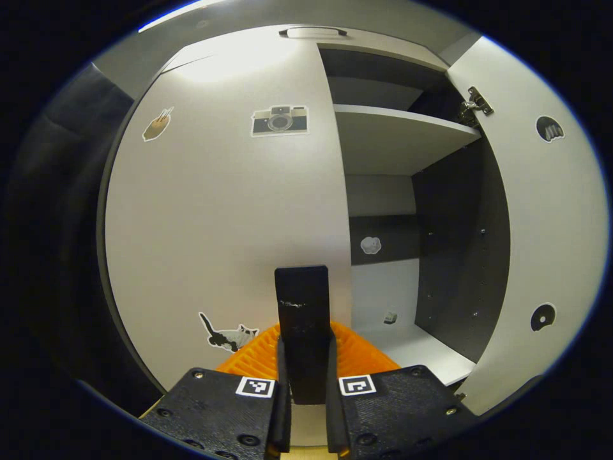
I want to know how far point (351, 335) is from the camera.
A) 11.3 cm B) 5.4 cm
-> A
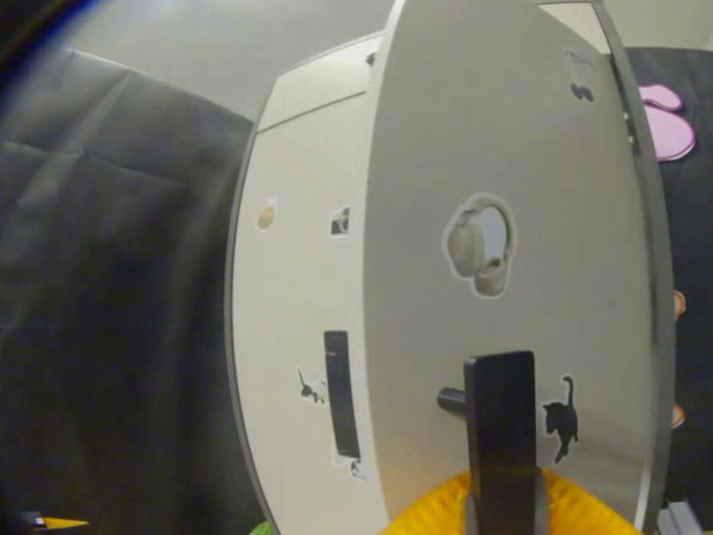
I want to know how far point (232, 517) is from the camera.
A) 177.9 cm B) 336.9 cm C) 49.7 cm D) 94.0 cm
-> D
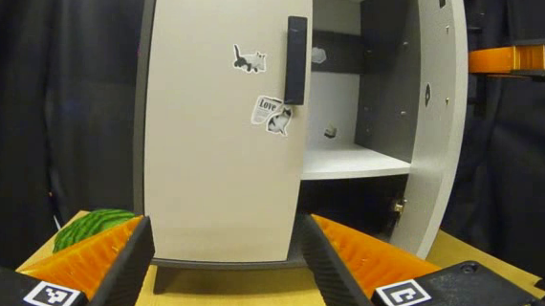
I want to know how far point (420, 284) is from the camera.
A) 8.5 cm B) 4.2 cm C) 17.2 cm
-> A
